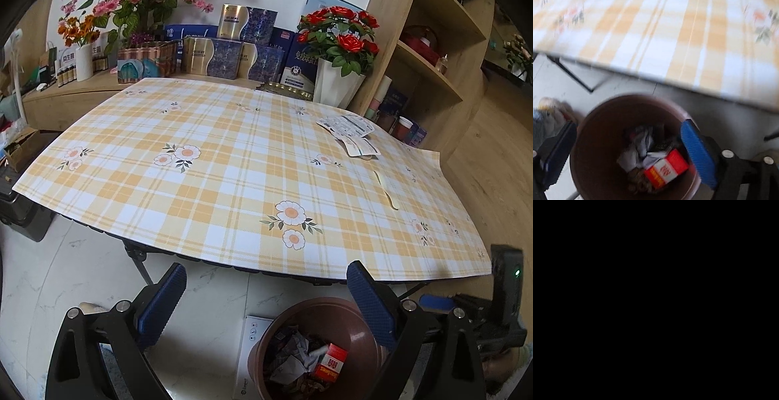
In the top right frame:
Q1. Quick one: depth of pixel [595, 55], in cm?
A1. 15.7 cm

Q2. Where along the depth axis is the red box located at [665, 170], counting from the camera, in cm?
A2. 33.9 cm

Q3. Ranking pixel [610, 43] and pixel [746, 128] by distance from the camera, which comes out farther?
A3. pixel [746, 128]

